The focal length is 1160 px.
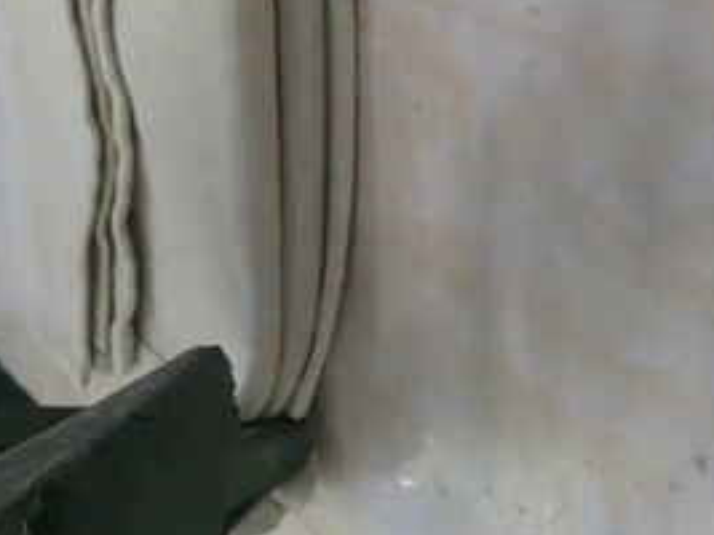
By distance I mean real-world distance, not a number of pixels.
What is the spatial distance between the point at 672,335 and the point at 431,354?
6.8 centimetres

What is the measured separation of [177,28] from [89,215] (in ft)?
0.336

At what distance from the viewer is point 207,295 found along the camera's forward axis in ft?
0.954

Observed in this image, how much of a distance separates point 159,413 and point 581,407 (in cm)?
9.6

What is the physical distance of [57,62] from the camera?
0.338 meters

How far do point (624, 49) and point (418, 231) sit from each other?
0.071 metres

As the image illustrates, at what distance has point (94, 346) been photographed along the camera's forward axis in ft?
1.233

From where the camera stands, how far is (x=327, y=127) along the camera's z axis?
0.241 m

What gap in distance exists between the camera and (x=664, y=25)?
0.158 meters

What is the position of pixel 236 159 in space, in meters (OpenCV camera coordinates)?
(-0.024, -0.023, 0.251)

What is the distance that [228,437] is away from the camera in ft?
0.500

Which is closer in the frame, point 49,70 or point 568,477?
point 568,477

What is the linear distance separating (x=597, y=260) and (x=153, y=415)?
8.8cm

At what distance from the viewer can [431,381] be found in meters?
0.239

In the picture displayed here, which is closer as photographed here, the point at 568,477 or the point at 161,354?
the point at 568,477

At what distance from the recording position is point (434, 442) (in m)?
0.246

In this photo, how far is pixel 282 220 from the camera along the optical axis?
0.253 meters

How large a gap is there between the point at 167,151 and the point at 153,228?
3.2 cm

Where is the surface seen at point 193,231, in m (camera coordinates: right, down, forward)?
(-0.037, -0.009, 0.287)

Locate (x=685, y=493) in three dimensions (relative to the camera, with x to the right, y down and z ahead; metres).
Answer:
(0.054, 0.037, 0.184)
